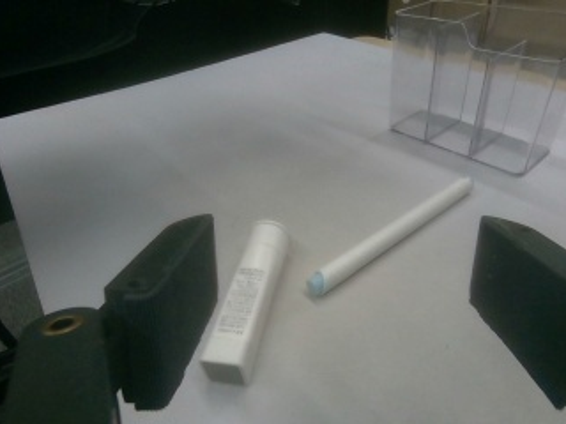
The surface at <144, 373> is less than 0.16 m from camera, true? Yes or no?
Yes.
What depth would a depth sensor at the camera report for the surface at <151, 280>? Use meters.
0.071 m.
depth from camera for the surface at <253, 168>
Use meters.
0.325 m.
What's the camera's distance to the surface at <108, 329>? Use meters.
0.067 m.
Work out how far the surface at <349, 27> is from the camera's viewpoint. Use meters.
1.410 m.
